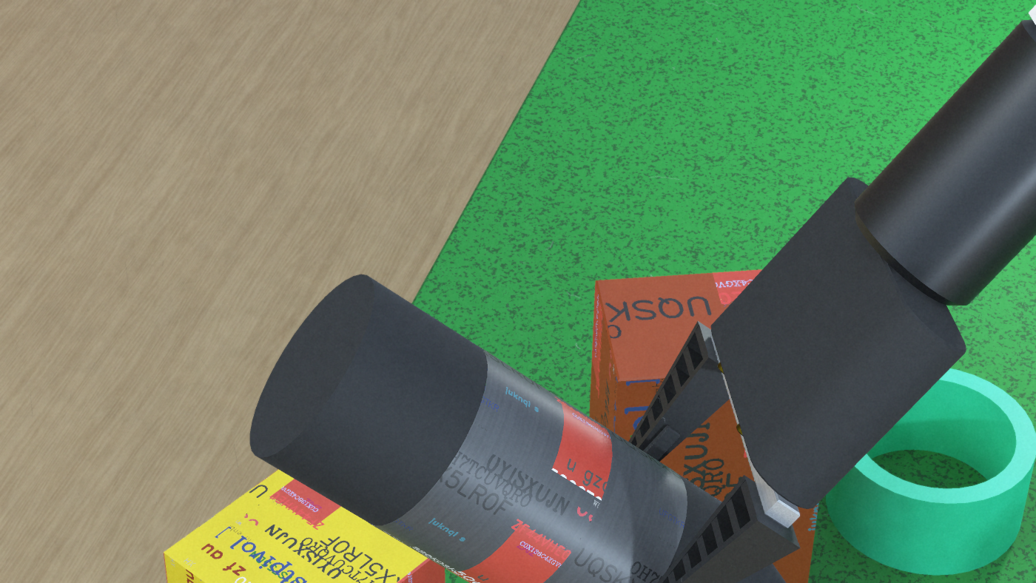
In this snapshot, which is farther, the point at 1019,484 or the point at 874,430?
the point at 1019,484

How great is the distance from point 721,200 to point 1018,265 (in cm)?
16.9

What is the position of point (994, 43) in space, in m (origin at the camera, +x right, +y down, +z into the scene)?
(0.297, -0.155, 1.441)

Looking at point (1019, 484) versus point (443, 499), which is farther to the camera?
point (1019, 484)

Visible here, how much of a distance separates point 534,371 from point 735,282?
0.226 metres

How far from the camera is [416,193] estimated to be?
249.2 centimetres

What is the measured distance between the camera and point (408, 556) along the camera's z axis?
2.695ft

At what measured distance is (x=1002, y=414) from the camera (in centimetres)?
111.3

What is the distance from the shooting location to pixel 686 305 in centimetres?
98.4

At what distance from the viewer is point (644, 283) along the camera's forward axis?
995 mm

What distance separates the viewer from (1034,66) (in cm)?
61.4

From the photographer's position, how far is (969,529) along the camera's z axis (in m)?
1.076

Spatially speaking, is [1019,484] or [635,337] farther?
[1019,484]

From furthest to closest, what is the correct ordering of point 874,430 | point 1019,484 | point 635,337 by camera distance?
point 1019,484 > point 635,337 > point 874,430

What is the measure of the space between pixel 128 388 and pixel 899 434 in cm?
123.6

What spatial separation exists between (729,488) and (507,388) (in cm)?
35.8

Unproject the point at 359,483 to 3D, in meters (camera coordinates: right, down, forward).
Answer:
(-0.044, 0.053, 0.641)

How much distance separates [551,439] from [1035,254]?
0.686 meters

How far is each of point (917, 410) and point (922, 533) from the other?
0.085m

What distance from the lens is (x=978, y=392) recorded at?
1122 mm

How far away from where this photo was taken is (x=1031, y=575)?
109.5 cm

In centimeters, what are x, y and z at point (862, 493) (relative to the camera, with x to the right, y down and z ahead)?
(16.2, 9.5, 108.4)

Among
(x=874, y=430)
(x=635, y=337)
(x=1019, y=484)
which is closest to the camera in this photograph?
(x=874, y=430)
